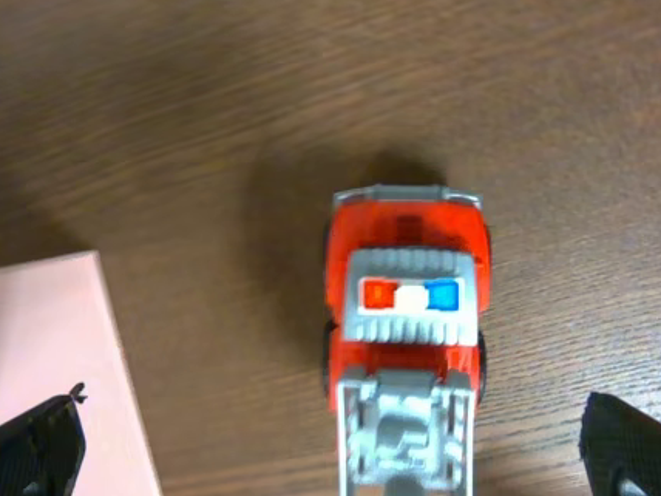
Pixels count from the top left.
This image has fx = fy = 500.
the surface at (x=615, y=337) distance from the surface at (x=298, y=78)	17.5 centimetres.
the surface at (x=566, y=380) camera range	21.8 centimetres.
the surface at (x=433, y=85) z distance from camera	21.3 centimetres.
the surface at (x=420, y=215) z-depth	17.4 centimetres.
